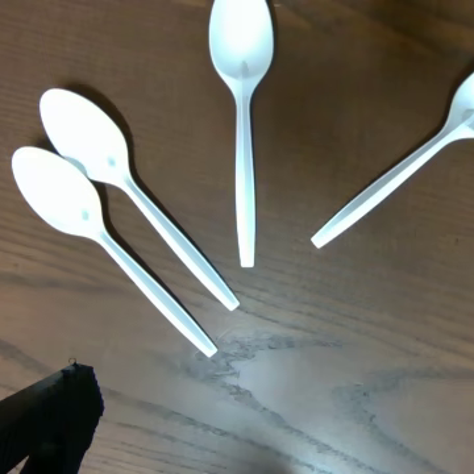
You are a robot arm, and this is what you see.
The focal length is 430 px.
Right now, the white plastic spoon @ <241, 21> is 8.6 inches from the gripper tips.
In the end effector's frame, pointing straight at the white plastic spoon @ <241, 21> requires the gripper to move up.
